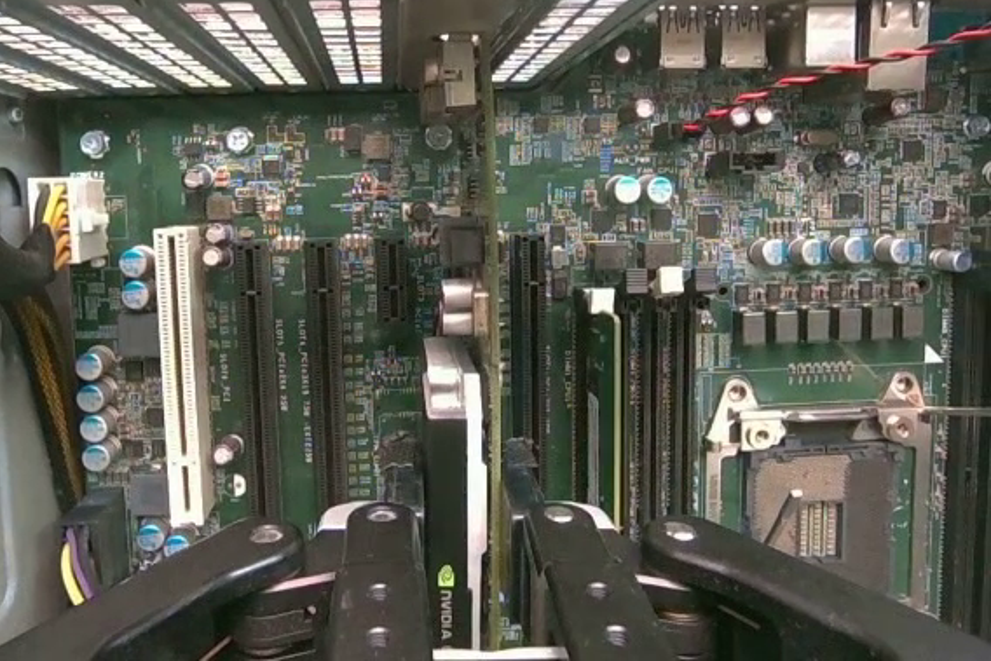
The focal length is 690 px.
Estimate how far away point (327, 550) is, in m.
0.10
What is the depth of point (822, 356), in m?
0.22
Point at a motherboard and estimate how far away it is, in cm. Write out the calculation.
Pixel: (724, 307)
Edges: (70, 282), (950, 327)
Size in pixels = √((950 - 70)² + (327 - 282)²) = 881 px
True size ≈ 27.6 cm
Depth = focal length × true size / size in pixels = 690 × 27.6 / 881 = 21.6 cm
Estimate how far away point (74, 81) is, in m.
0.17
